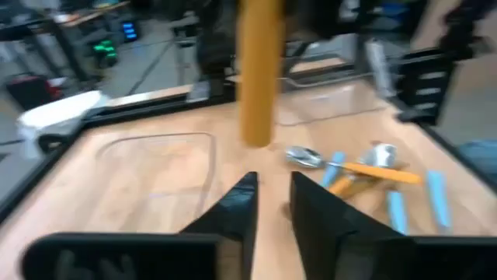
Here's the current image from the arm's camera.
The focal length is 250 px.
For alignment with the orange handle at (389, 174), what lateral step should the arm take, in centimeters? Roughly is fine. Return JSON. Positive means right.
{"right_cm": 18}

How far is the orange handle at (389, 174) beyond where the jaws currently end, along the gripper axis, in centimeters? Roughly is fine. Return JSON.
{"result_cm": 22}

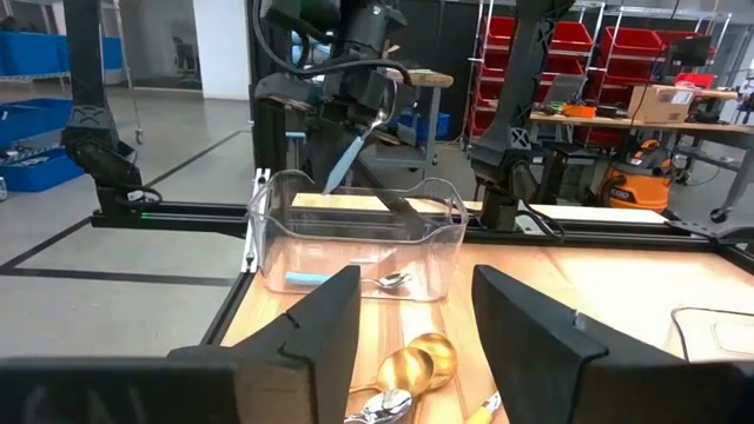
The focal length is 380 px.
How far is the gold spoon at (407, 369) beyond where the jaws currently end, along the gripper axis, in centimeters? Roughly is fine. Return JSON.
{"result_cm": 17}

